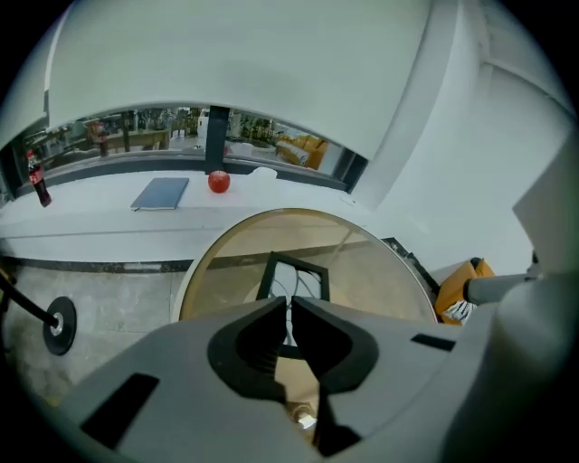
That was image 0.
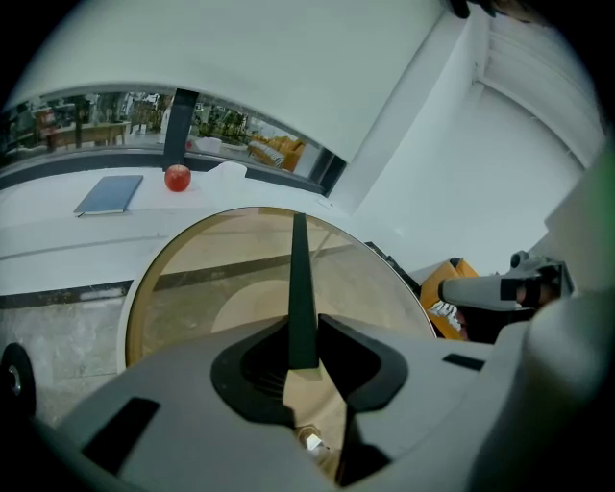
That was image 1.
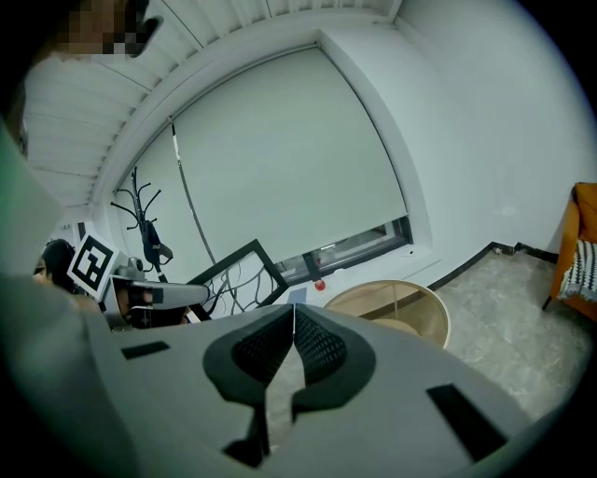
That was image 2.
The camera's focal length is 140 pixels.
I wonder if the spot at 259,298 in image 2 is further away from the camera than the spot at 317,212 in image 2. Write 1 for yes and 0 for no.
0

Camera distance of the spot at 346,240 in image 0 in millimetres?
The spot at 346,240 in image 0 sits about 496mm away.

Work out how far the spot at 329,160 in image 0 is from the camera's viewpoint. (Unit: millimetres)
1086mm, roughly.

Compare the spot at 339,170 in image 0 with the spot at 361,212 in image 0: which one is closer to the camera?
The spot at 361,212 in image 0 is closer.

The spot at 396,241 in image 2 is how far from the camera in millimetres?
1138mm or so.

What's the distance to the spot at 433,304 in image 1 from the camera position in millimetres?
Maybe 864mm.

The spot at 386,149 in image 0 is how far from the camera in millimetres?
Looks like 675mm.

